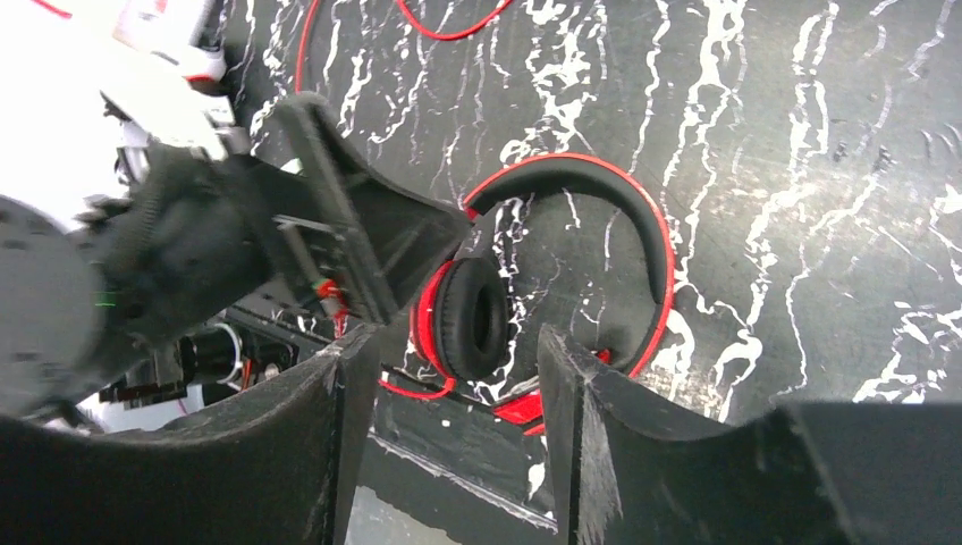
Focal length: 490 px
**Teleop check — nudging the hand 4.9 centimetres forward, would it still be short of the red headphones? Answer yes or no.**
Yes

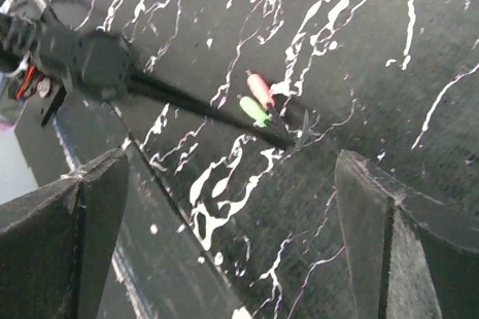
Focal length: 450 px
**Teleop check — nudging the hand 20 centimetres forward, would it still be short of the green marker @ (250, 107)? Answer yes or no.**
No

